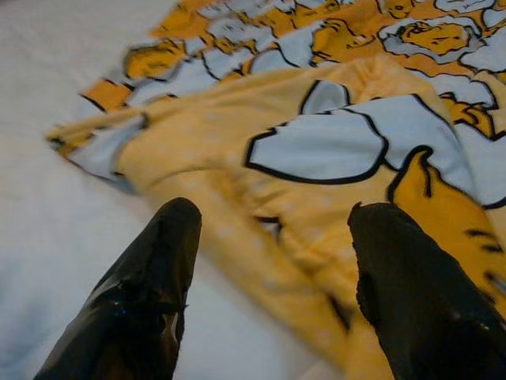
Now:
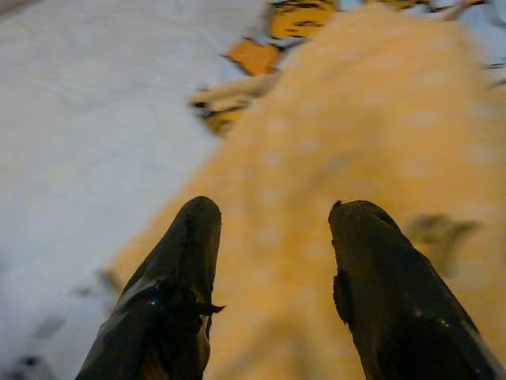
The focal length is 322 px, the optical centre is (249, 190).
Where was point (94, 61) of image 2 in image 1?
out of view
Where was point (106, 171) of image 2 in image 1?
out of view
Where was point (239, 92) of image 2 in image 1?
[84, 127]
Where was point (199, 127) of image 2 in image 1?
[50, 160]
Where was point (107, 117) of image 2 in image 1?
out of view
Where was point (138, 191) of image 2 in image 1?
out of view
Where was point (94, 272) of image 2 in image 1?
out of view
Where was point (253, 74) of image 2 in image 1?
[105, 110]
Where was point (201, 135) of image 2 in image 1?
[50, 166]
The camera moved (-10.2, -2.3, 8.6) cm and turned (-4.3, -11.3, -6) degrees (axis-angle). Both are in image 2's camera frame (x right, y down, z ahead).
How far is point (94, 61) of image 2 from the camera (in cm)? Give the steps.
Same point in image 1: out of view, so can't triangulate
Estimated depth ≈ 52.2 cm
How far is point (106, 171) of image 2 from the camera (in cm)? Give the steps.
Same point in image 1: out of view, so can't triangulate
Estimated depth ≈ 32.5 cm
